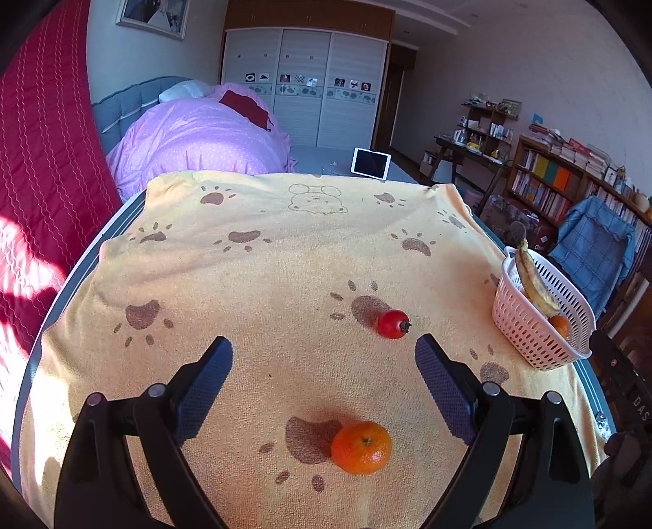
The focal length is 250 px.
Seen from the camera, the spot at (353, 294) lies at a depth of 27 centimetres.
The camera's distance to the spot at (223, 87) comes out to 161 centimetres.
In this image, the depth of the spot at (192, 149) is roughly 82 centimetres.
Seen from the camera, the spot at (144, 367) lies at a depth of 17 centimetres.
